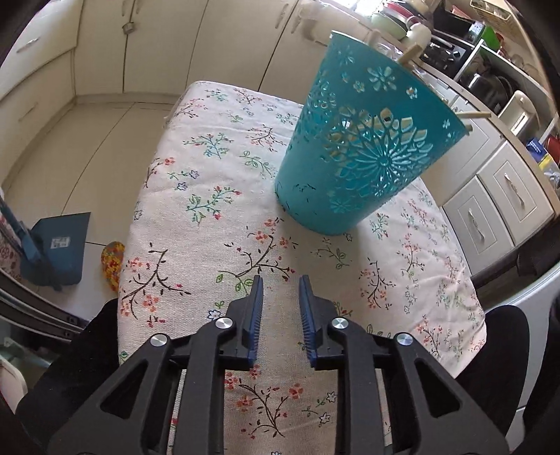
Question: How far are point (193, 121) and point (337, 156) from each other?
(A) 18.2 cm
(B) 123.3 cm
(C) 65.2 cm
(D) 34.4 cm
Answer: A

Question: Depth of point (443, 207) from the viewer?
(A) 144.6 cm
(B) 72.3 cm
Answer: B

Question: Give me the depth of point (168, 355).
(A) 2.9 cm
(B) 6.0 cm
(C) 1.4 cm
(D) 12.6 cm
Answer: B

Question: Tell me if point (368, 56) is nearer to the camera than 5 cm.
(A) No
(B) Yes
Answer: A

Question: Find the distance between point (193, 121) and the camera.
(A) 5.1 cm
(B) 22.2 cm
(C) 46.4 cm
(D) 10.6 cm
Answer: B

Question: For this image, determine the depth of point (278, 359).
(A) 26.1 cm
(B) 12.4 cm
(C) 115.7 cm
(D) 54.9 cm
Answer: B

